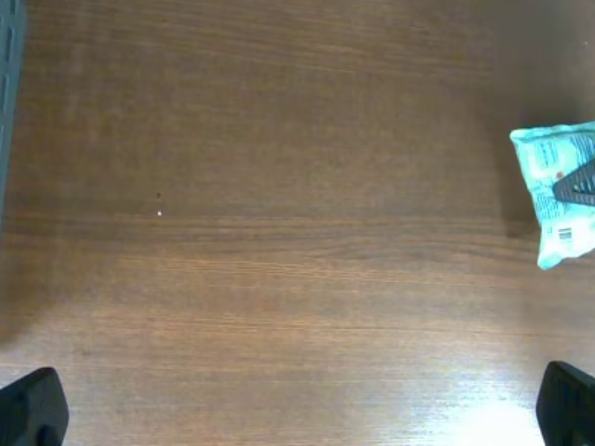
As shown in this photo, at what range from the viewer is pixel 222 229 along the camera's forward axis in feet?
1.386

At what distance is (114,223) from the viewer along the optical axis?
41.2cm

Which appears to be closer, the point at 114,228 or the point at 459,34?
the point at 114,228

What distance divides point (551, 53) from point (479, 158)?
0.435 ft

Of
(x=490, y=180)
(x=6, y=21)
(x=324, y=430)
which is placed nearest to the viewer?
(x=6, y=21)

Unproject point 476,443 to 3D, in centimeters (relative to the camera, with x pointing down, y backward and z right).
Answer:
(20.6, -44.0, 16.6)

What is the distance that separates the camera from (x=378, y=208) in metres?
0.439

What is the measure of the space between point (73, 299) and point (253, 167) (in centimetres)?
18.9

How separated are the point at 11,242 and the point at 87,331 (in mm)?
97

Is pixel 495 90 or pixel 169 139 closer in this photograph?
pixel 169 139

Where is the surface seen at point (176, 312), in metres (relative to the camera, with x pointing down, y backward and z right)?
(0.077, -0.415, -0.104)

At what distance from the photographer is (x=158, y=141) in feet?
1.376

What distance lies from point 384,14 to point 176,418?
41.1 centimetres

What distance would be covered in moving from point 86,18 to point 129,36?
1.53 inches

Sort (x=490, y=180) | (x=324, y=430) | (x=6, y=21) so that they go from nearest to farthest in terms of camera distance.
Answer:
(x=6, y=21)
(x=324, y=430)
(x=490, y=180)

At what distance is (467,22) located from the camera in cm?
45.7

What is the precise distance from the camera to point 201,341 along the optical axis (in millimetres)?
417

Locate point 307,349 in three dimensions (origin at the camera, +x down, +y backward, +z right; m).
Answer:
(0.112, -0.427, 0.009)

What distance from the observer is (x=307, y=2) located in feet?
1.443

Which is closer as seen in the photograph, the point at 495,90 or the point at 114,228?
the point at 114,228

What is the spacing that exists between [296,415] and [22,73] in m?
0.378

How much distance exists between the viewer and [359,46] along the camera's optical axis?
0.444 meters

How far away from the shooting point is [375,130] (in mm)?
442
